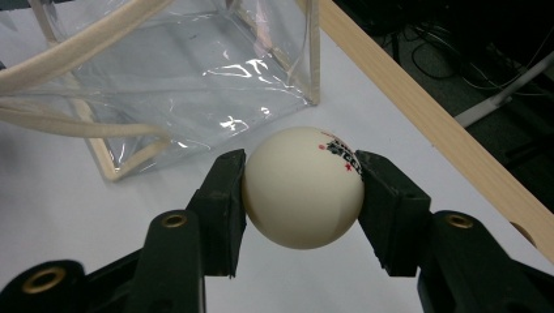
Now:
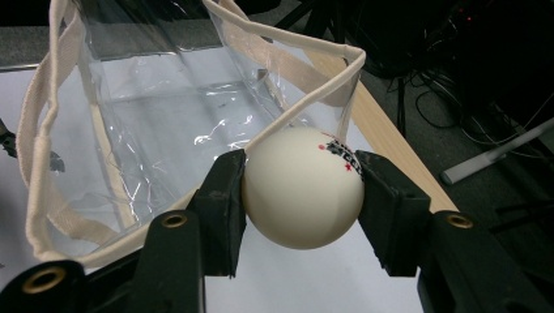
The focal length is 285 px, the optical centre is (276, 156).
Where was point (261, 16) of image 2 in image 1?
out of view
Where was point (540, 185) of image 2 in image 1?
[550, 125]
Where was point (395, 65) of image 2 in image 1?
[386, 20]
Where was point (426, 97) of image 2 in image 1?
[422, 49]
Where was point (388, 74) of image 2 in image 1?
[380, 31]
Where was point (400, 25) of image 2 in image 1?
out of view
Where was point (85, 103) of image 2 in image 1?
[42, 41]
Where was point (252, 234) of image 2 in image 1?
hidden
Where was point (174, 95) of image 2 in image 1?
[141, 31]
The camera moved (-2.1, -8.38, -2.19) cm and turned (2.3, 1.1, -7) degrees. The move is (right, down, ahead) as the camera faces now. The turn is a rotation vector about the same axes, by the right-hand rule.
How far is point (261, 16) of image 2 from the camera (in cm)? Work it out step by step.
Same point in image 1: out of view, so can't triangulate
Depth ~ 151.7 cm
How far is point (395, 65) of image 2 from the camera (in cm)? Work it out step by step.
Same point in image 1: (386, 20)
Lens distortion: small
With the camera's turn undone = (386, 20) rotated by (-2.3, -1.1, 7) degrees = (393, 48)
Parallax in y = 48 - 65 = -17 px
Pixels from centre = 48 - 156 = -108 px
Depth = (focal length * move down - pixels from centre * move ahead) / parallax = (285 * (-8.38) - (-108) * (-2.19)) / (-17) = (-2388.3 - 236.52) / (-17) = -2624.82 / (-17) = 154.4 cm
